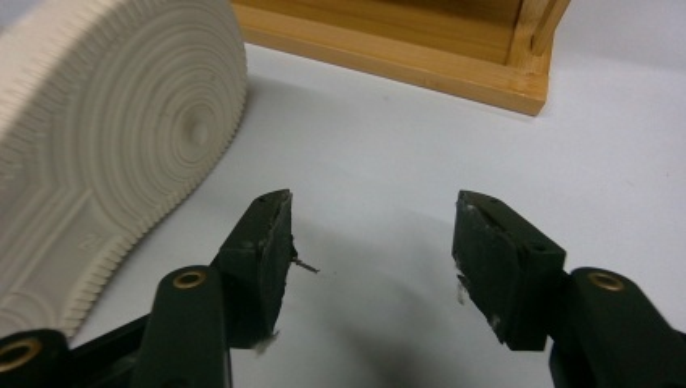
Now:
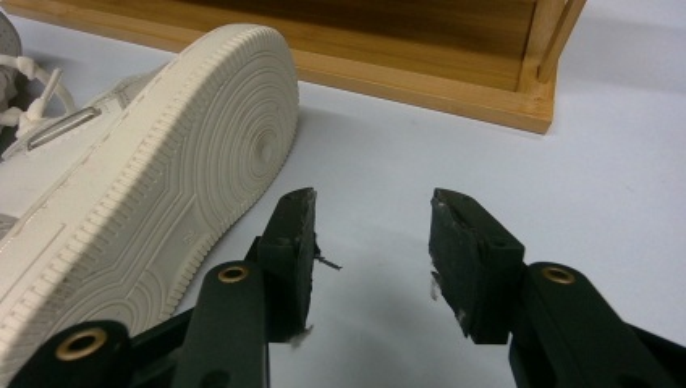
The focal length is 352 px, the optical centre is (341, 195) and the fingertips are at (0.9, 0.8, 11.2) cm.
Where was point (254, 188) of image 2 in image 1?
[187, 176]
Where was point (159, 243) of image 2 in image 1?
[35, 255]
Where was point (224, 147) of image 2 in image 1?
[130, 128]
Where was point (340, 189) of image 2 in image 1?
[304, 178]
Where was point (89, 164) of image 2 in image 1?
out of view
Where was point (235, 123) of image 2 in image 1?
[145, 96]
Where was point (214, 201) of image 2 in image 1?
[123, 195]
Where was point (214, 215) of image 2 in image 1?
[126, 213]
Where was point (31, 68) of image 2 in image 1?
out of view
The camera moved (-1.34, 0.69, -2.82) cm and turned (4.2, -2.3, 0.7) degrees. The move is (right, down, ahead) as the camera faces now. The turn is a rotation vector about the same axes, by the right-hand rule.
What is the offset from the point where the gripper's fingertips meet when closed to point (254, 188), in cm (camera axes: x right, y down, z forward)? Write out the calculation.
In image 1: (187, 176)
Lens distortion: small
Without the rotation = (187, 176) rotated by (-4.2, 2.3, -0.7) degrees = (204, 204)
Disparity in x = 204 - 254 = -50 px
Pixels from centre = 204 - 341 = -137 px
Depth = (focal length * move right - pixels from centre * move ahead) / disparity = (352 * (-1.34) - (-137) * (-2.82)) / (-50) = (-471.68 - 386.34) / (-50) = -858.02 / (-50) = 17.2 cm
Right of the camera = (x - centre x) * depth / focal length = (254 - 341) * 17.2 / 352 = -4.3 cm
Down from the camera = (y - centre y) * depth / focal length = (188 - 195) * 17.2 / 352 = -0.3 cm
From the fingertips = (right, down, depth) - fingertips = (-4.3, -0.3, 17.2) - (0.9, 0.8, 11.2) = (-5.2, -1.1, 6.0) cm
Would closing now pinch that exact spot? no
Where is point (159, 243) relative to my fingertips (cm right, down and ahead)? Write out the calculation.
In image 1: (35, 255)
Lens distortion: small
Without the rotation = (35, 255) rotated by (-4.2, 2.3, -0.7) degrees = (55, 283)
Disparity in x = 55 - 159 = -104 px
Pixels from centre = 55 - 341 = -286 px
Depth = (focal length * move right - pixels from centre * move ahead) / disparity = (352 * (-1.34) - (-286) * (-2.82)) / (-104) = (-471.68 - 806.52) / (-104) = -1278.2 / (-104) = 12.3 cm
Right of the camera = (x - centre x) * depth / focal length = (159 - 341) * 12.3 / 352 = -6.4 cm
Down from the camera = (y - centre y) * depth / focal length = (243 - 195) * 12.3 / 352 = 1.7 cm
From the fingertips = (right, down, depth) - fingertips = (-6.4, 1.7, 12.3) - (0.9, 0.8, 11.2) = (-7.3, 0.9, 1.1) cm
Would closing now pinch that exact spot? no
